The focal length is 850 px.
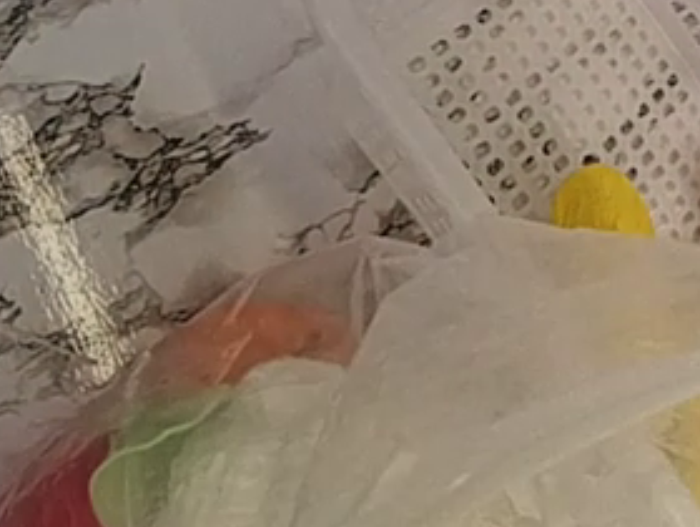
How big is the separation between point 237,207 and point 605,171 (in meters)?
0.153

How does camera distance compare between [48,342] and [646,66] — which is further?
[646,66]

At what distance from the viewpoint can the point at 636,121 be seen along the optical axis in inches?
16.19

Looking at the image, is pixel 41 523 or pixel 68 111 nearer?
pixel 41 523

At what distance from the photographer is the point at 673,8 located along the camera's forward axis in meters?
0.421

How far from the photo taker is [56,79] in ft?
1.035

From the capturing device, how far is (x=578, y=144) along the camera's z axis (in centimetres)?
39.7

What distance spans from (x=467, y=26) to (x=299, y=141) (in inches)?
4.06

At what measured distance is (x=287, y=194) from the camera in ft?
1.122

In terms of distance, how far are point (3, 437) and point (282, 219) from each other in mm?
138

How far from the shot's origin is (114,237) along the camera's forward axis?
315 mm

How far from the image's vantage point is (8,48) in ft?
1.019

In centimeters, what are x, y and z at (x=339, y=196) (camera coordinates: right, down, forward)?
(-0.4, -2.7, 35.0)

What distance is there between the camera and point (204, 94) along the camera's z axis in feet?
1.104

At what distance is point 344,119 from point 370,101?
0.370 feet

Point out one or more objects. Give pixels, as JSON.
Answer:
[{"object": "orange pumpkin", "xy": [249, 340]}]

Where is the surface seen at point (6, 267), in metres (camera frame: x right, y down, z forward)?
(-0.128, 0.002, 0.299)

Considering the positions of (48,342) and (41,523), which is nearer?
(41,523)
